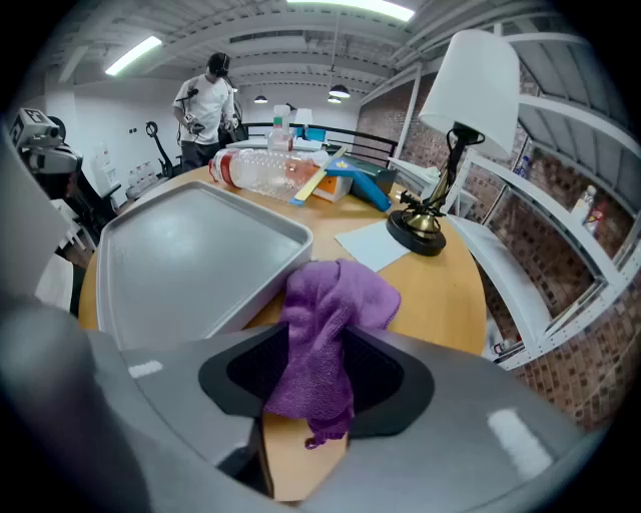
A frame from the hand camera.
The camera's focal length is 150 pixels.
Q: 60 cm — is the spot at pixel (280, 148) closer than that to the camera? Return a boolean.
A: True
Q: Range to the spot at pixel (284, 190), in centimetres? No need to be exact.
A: Around 30 cm.
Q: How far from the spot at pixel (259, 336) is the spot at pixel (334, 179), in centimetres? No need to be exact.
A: Around 31 cm.
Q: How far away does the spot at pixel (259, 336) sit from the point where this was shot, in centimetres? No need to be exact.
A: Around 8 cm.
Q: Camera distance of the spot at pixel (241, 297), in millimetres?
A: Around 139 mm.
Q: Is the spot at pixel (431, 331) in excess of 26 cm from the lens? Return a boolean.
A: False
